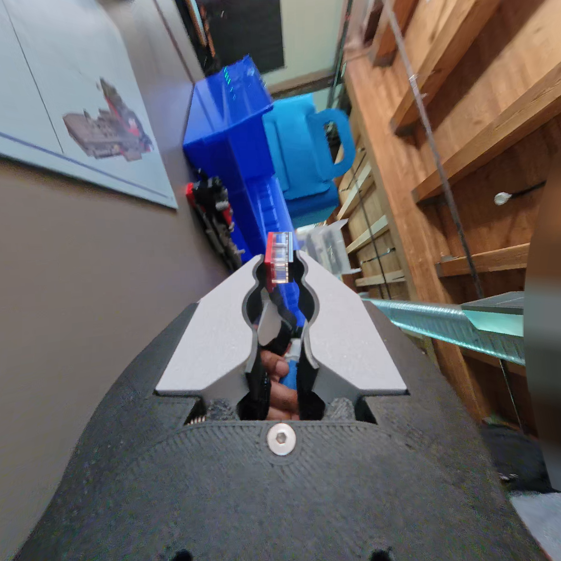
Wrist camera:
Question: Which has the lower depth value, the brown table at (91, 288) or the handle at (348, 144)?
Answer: the brown table

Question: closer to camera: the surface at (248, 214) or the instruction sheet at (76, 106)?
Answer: the instruction sheet at (76, 106)

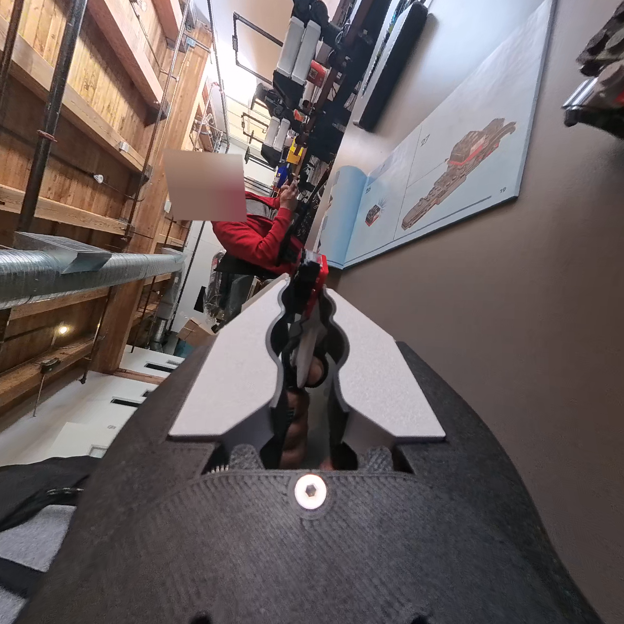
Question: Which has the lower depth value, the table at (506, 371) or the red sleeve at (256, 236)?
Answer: the table

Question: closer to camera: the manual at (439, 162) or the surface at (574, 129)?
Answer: the surface at (574, 129)

